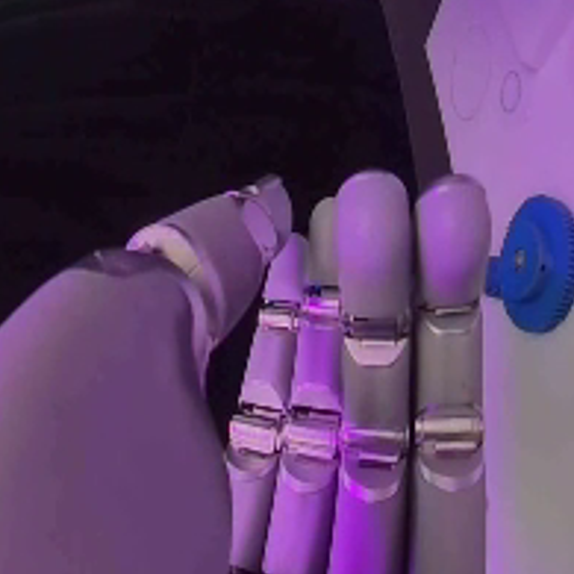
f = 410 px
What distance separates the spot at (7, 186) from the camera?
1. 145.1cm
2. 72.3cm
2
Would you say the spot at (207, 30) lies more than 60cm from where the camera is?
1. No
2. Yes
2
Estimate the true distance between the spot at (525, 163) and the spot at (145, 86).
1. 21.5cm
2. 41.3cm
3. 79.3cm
3
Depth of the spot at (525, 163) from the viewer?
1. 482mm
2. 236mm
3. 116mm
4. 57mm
2
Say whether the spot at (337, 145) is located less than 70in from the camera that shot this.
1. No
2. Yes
2
